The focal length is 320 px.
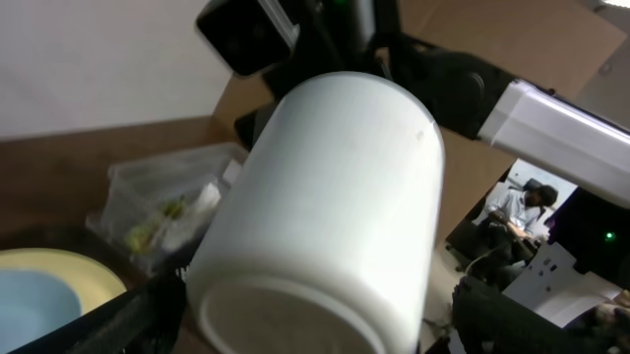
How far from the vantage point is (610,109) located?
8.821 ft

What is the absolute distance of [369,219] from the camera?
0.08 metres

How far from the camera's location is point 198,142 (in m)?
0.86

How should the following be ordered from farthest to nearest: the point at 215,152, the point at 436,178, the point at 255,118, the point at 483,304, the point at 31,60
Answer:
the point at 215,152 > the point at 31,60 > the point at 255,118 > the point at 436,178 > the point at 483,304

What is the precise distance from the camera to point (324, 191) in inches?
3.11

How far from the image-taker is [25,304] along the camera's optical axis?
0.33 metres

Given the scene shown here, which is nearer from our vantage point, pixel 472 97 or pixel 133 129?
pixel 472 97

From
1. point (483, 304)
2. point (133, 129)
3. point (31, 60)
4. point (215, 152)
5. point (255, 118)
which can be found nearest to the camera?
point (483, 304)

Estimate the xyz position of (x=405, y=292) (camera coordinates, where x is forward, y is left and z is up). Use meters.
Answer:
(0.073, -0.020, -0.026)

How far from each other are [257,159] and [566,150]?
0.29 m

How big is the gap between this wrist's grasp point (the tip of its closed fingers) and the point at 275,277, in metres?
0.03

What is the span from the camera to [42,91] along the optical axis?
51.4 cm

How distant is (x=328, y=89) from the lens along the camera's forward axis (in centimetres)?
10.6

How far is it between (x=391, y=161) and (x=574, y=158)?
0.27 m

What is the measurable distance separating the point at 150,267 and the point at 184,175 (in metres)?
0.21

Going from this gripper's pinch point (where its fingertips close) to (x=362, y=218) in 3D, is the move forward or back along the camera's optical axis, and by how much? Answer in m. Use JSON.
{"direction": "back", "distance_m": 0.019}

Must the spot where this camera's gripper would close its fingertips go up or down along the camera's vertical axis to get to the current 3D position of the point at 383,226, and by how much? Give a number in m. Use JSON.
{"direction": "up", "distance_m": 0.022}

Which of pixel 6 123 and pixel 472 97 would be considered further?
pixel 6 123

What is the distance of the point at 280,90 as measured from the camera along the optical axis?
217 millimetres

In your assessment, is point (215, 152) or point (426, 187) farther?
point (215, 152)

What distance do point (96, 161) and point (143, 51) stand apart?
9.32 inches

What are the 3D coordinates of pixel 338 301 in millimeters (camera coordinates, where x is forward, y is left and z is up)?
(68, -4, -26)

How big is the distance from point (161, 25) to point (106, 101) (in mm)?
190

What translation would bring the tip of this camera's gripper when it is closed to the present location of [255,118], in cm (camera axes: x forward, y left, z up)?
(8.2, 3.4, 6.6)

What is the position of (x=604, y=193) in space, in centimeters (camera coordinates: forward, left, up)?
(27.7, -25.1, -1.4)

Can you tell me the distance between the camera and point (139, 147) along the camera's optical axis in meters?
0.69

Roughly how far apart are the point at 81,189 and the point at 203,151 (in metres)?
0.20
